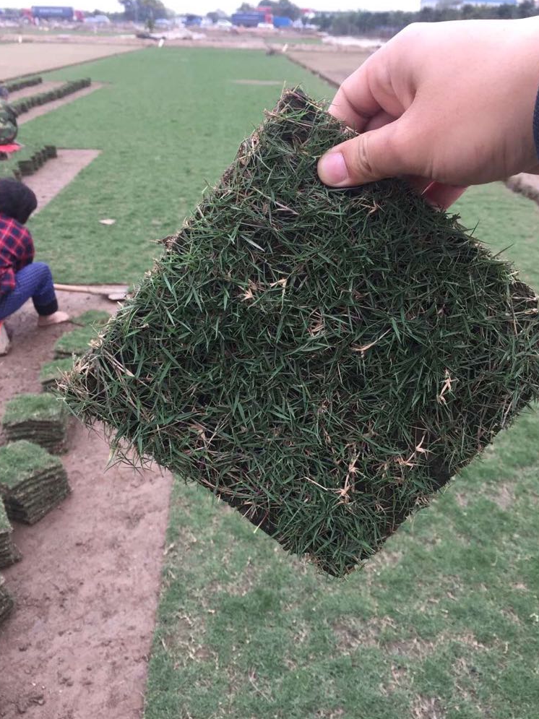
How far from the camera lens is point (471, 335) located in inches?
55.7

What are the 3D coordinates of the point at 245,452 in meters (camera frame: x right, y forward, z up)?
(-0.06, 1.46, -0.25)

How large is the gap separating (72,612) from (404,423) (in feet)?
8.00

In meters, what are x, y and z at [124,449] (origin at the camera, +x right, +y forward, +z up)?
(-0.41, 1.59, -0.26)

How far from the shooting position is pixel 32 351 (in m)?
5.32

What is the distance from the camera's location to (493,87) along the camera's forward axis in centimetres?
129

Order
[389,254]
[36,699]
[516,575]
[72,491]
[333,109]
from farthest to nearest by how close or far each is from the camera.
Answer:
[72,491] → [516,575] → [36,699] → [333,109] → [389,254]

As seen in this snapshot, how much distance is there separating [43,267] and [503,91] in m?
4.96

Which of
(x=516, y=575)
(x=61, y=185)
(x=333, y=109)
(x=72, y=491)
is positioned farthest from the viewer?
(x=61, y=185)

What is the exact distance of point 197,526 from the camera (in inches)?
135

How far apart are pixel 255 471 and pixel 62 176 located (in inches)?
441

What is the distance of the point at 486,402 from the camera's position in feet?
4.90

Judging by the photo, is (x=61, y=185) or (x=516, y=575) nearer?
(x=516, y=575)

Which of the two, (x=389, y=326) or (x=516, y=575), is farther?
(x=516, y=575)

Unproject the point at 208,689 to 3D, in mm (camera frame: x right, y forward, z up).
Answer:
(-288, 2605, -1556)

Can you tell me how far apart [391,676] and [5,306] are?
4.36m

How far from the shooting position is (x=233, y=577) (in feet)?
10.2

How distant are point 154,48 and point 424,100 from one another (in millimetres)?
62790

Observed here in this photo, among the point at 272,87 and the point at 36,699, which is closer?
the point at 36,699

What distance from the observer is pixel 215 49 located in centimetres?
5557

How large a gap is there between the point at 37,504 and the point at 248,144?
2.98 m

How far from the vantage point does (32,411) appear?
404 centimetres

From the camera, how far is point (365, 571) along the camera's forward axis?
3.10m
